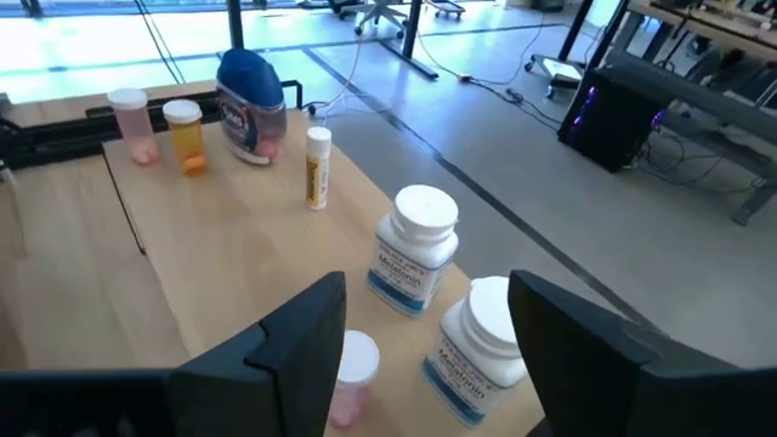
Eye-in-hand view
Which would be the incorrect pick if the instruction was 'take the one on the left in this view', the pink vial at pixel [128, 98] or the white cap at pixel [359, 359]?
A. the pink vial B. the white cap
B. the white cap
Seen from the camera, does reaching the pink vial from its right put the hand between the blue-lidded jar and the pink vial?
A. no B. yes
B. yes
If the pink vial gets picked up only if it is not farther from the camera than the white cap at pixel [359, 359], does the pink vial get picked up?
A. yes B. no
B. no
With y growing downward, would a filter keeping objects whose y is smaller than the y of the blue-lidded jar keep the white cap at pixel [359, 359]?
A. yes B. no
B. no
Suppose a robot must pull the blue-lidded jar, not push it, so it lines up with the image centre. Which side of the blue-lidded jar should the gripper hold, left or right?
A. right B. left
A. right
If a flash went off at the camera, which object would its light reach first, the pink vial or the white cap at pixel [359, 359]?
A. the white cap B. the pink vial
A. the white cap
